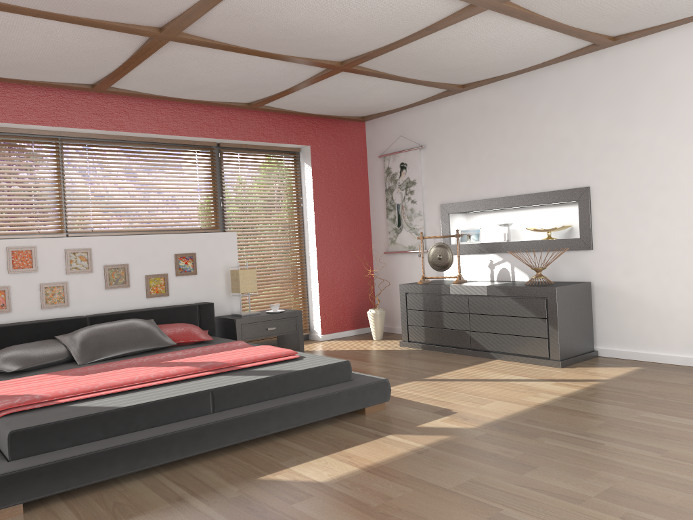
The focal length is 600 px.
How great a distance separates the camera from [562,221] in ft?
17.5

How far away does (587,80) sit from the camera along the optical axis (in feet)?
15.8

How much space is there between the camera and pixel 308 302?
261 inches

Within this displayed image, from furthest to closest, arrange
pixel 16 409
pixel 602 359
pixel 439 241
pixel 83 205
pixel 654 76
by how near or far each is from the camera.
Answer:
pixel 439 241 → pixel 83 205 → pixel 602 359 → pixel 654 76 → pixel 16 409

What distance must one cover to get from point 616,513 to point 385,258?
188 inches

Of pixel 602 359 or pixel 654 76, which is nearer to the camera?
pixel 654 76

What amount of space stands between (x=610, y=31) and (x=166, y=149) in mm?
3845

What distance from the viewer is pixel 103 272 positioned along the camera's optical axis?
4969mm

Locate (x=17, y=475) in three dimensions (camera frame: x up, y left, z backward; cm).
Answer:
(-86, 130, -238)

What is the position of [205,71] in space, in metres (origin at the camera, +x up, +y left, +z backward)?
(1.37, 1.03, -4.38)

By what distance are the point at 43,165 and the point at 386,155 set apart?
3408 mm

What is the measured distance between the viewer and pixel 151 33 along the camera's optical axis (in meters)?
3.65

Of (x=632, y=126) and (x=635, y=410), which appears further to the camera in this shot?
(x=632, y=126)

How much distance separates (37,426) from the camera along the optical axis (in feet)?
8.43

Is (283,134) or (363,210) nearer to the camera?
(283,134)

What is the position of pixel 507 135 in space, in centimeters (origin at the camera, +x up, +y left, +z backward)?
(113, -146, -542)

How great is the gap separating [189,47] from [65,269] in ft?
6.81

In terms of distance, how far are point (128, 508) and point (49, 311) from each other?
2.79 metres

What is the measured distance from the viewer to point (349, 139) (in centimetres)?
677

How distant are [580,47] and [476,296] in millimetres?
2102

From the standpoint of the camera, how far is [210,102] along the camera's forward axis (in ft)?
17.7

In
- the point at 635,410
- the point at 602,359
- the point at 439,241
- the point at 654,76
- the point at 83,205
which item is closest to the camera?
the point at 635,410

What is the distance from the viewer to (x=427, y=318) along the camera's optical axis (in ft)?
18.2
